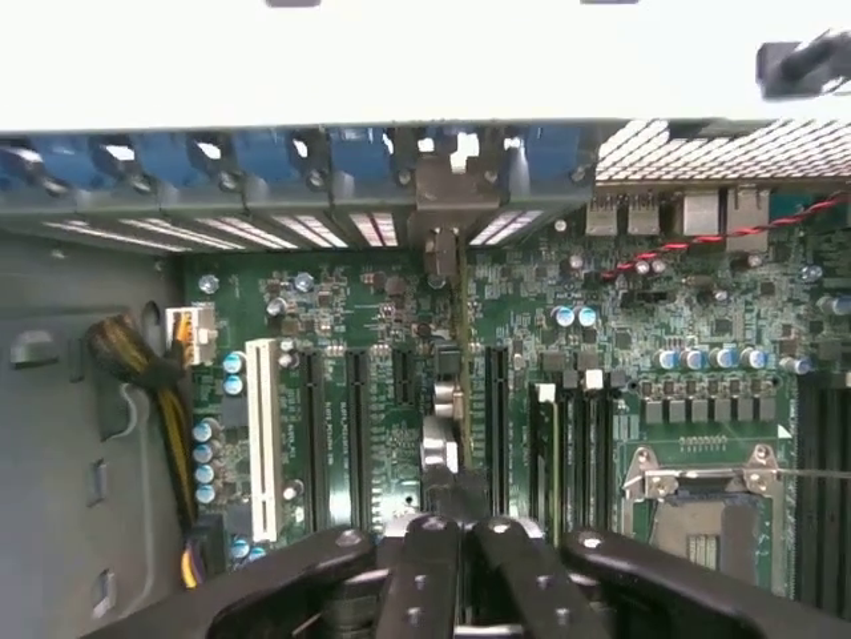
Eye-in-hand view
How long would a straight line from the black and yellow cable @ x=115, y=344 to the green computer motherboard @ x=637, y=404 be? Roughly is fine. 21 cm
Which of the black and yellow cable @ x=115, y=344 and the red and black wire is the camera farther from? The red and black wire
